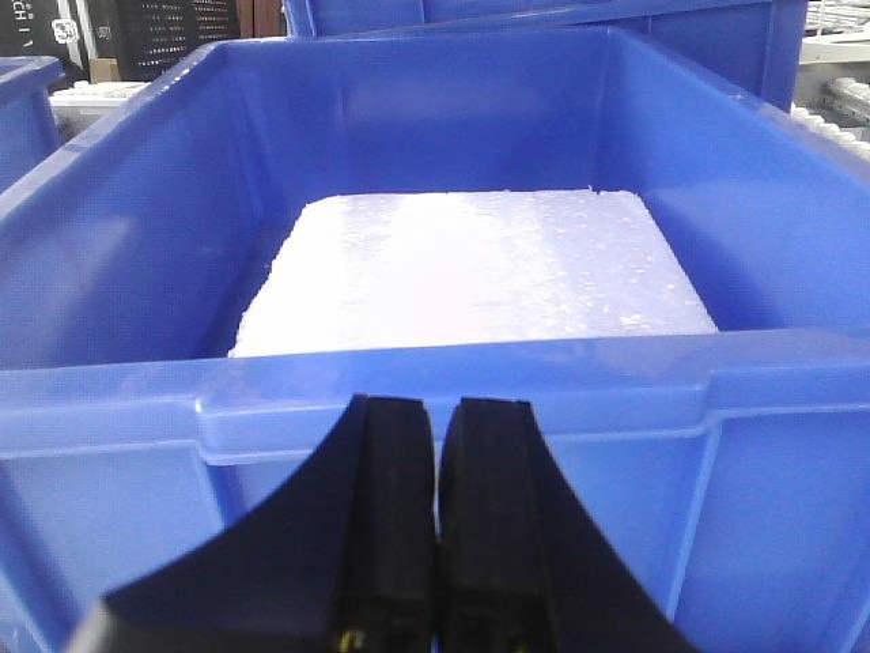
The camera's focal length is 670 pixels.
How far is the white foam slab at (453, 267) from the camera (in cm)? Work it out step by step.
True span: about 24.5 cm
Opposite edges: (268, 277), (674, 257)
Span in the image = sqrt((674 - 268)^2 + (277 - 257)^2) = 406 px
Depth = focal length * true span / span in the image = 670 * 24.5 / 406 = 40.4 cm
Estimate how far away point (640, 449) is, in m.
0.18
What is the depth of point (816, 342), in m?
0.18
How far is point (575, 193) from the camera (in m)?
0.50
